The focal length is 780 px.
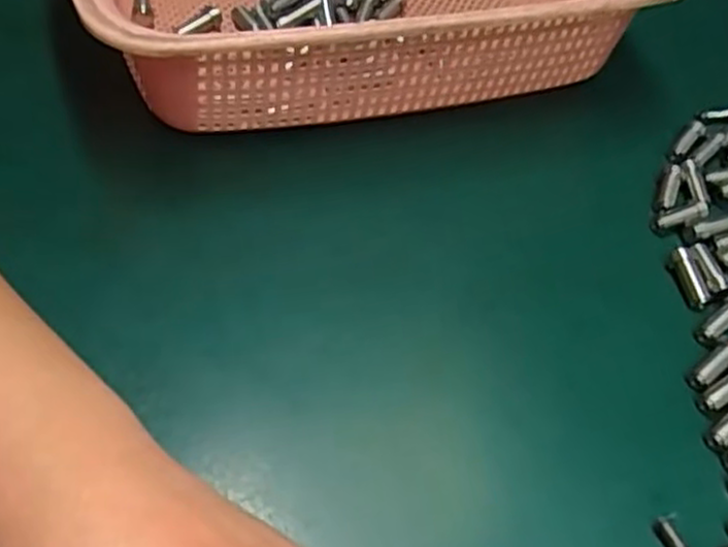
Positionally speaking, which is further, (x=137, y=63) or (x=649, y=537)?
(x=137, y=63)

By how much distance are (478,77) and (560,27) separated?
4.4cm

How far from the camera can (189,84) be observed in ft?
1.083

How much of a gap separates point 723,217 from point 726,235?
1.1 cm

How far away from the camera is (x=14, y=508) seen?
18.8 centimetres

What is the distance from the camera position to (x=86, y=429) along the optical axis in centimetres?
20.5

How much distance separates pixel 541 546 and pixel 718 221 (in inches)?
7.20

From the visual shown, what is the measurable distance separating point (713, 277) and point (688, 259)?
0.012m

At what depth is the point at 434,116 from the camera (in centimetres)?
38.9

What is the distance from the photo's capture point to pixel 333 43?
1.041ft

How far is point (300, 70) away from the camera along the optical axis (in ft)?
1.085

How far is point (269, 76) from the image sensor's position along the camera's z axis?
1.085ft

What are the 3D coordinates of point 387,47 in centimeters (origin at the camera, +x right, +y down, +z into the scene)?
(1.0, -9.7, 33.0)

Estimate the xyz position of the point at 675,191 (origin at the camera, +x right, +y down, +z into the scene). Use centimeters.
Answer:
(14.9, -4.0, 37.5)

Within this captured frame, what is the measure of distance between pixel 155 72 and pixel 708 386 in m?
0.259

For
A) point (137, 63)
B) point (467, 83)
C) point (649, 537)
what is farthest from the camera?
point (467, 83)

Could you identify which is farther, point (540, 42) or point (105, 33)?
point (540, 42)

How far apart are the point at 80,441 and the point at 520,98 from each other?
0.945 ft

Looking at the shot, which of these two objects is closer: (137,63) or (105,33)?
(105,33)

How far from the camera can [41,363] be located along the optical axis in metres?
0.217

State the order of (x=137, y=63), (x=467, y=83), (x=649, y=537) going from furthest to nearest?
(x=467, y=83), (x=137, y=63), (x=649, y=537)

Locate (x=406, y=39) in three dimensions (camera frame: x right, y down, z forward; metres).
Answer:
(0.018, -0.100, 0.328)

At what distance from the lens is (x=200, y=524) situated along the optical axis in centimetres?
19.9
